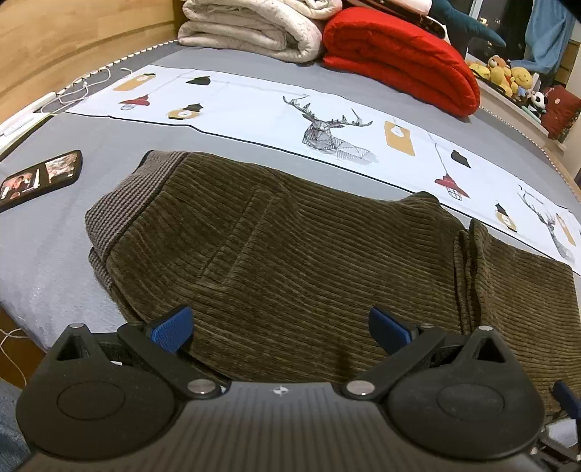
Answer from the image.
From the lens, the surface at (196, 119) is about 15.9 in away.
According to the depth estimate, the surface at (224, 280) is 7.7 in from the camera.
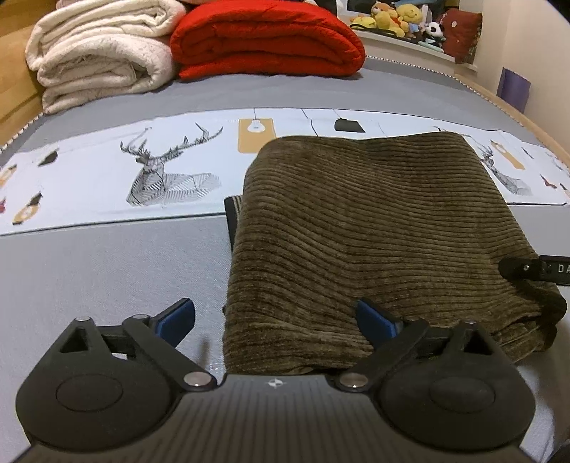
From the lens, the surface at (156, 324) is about 3.9 in away.
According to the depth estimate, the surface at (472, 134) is 19.8 in from the camera.
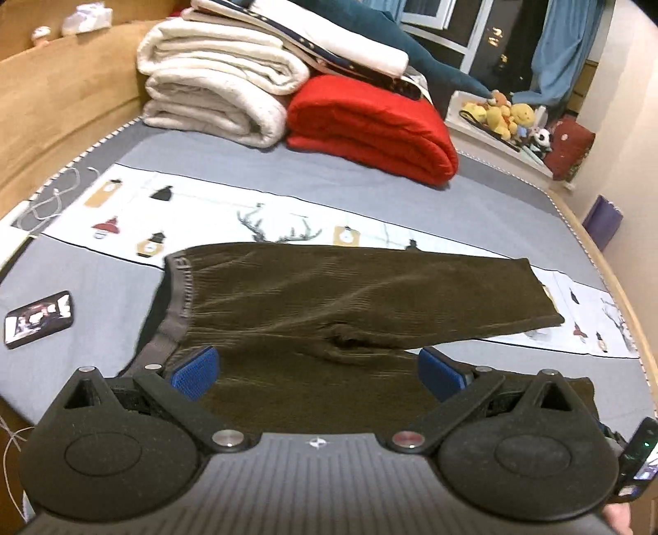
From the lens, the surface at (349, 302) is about 20.5 in away.
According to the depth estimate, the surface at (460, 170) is 47.7 in from the camera.
